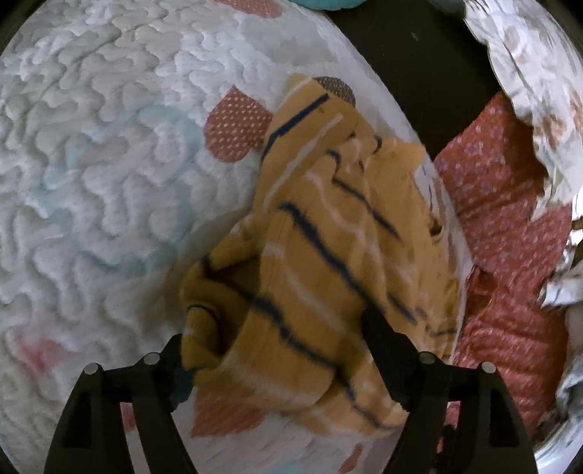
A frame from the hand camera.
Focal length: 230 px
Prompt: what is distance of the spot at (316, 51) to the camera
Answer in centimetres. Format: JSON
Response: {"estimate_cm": 17.8}

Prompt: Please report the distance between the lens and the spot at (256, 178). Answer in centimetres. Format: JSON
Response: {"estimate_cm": 13.7}

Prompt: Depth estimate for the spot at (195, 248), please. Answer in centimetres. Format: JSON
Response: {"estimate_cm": 11.0}

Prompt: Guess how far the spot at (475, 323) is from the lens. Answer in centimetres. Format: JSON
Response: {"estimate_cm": 51.1}

